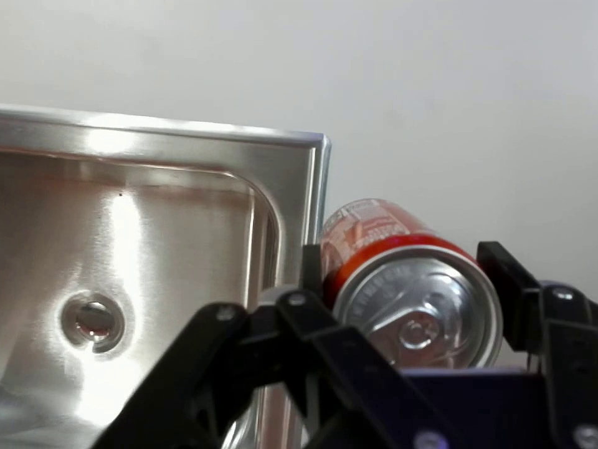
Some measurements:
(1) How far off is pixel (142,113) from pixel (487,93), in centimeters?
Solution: about 24 centimeters
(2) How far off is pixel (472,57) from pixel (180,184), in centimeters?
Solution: about 22 centimeters
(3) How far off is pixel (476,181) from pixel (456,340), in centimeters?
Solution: about 20 centimeters
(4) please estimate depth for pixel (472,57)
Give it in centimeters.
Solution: about 31 centimeters
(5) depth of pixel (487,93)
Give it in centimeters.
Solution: about 31 centimeters
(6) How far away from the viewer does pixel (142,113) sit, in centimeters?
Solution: about 33 centimeters
